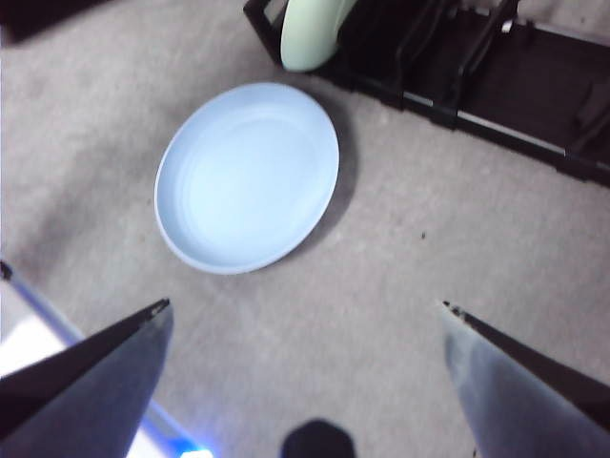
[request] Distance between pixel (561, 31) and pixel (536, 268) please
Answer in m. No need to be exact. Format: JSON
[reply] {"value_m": 0.20}
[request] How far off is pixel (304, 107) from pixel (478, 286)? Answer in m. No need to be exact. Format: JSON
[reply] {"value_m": 0.23}
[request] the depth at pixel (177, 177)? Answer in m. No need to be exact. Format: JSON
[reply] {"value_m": 0.46}
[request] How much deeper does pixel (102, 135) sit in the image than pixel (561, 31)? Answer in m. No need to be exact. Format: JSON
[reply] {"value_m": 0.17}
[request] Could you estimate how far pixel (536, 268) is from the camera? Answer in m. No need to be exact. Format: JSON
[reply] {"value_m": 0.33}
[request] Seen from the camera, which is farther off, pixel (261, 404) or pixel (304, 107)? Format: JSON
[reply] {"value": "pixel (304, 107)"}
